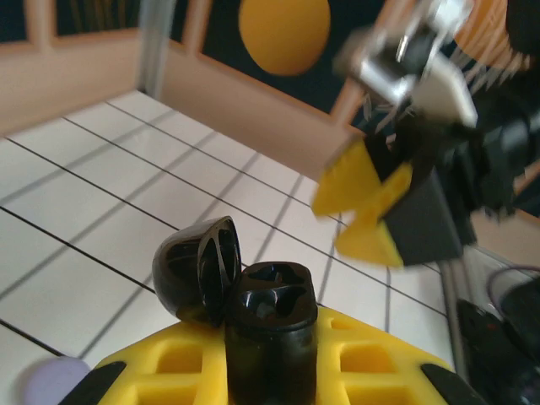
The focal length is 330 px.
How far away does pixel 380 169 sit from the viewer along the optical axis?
0.248m

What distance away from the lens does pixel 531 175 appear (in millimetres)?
615

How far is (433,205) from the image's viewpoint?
0.171 meters

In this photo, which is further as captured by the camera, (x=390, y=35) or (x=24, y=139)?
(x=24, y=139)

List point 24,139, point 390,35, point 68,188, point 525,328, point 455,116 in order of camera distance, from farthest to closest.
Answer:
point 24,139, point 68,188, point 525,328, point 455,116, point 390,35

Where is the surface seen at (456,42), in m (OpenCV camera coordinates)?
(0.313, -0.269, 0.549)

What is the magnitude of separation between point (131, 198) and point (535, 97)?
0.449m

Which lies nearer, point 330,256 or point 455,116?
point 455,116

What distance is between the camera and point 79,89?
1.972 ft

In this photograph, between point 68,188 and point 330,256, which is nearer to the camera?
point 68,188

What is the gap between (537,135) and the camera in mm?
190

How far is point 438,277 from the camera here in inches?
22.94

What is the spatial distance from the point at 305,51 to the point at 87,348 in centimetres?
59.1

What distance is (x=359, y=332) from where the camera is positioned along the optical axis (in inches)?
2.92

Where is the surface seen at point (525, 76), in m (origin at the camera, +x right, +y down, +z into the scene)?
(0.158, -0.079, 0.203)

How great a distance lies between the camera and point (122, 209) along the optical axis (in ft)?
1.475

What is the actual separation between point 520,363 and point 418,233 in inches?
14.96

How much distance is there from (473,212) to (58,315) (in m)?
0.361

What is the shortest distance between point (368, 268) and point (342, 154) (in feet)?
1.085

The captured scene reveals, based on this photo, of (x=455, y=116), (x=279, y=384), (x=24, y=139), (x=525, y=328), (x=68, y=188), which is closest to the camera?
(x=279, y=384)

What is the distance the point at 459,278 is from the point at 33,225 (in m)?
0.665

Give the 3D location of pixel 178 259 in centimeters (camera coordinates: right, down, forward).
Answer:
(-2.0, 1.2, 7.3)

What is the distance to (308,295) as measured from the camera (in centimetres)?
7.5
